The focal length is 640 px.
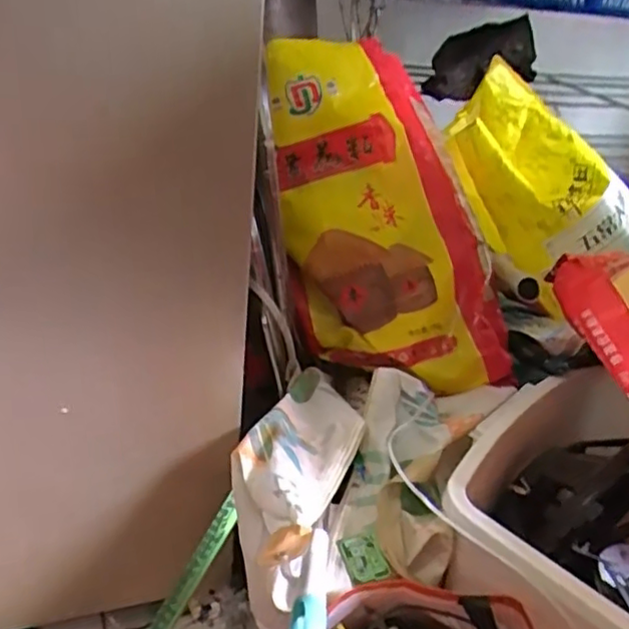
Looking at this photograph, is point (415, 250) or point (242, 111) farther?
point (415, 250)

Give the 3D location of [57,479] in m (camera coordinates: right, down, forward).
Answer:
(-0.260, 0.167, 0.646)

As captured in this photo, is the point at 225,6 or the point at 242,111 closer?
the point at 225,6

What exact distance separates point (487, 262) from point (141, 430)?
1.552 ft

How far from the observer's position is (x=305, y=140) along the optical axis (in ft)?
2.796

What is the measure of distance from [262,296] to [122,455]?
0.230 m

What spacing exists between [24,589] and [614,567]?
690mm

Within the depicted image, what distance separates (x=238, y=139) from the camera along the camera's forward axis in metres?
0.510

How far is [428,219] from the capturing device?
832 millimetres

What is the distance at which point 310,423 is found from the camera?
721 millimetres

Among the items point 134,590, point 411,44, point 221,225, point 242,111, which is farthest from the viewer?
point 411,44

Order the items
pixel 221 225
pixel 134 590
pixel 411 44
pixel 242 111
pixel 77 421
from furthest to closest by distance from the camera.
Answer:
pixel 411 44, pixel 134 590, pixel 77 421, pixel 221 225, pixel 242 111

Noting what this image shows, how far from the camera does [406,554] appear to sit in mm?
630

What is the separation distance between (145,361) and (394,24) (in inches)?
34.77

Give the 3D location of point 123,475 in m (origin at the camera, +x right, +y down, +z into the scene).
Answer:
(-0.200, 0.168, 0.668)

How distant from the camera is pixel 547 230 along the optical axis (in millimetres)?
898

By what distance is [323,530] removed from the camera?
60.4 cm

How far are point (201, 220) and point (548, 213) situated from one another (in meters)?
0.555

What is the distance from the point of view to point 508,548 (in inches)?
22.70

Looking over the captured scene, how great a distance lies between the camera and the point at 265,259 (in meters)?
0.749

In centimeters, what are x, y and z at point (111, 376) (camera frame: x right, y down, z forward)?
(-19.3, 5.9, 60.9)

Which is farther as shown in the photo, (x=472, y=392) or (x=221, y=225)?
(x=472, y=392)

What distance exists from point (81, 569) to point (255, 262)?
15.69 inches
